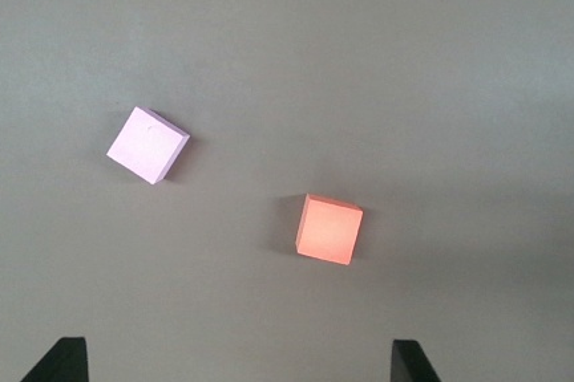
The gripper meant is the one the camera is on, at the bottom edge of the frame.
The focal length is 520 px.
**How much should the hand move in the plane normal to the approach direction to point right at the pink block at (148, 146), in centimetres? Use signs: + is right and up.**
[-12.3, 5.9]

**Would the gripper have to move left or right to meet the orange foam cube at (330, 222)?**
right

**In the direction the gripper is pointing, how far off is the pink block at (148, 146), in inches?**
15.7

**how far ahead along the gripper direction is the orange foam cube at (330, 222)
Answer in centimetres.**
39.9

